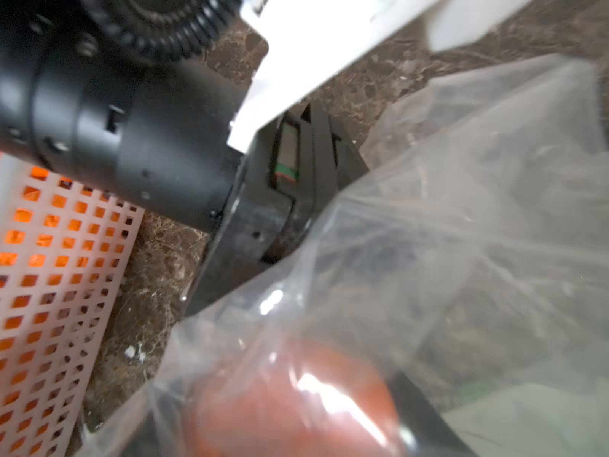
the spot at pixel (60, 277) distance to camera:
0.149 metres
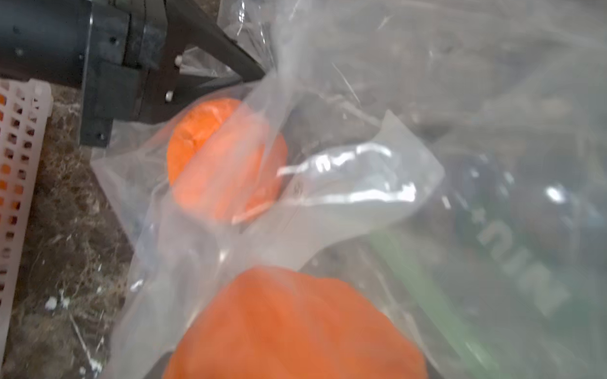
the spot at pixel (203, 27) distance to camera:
0.167 metres
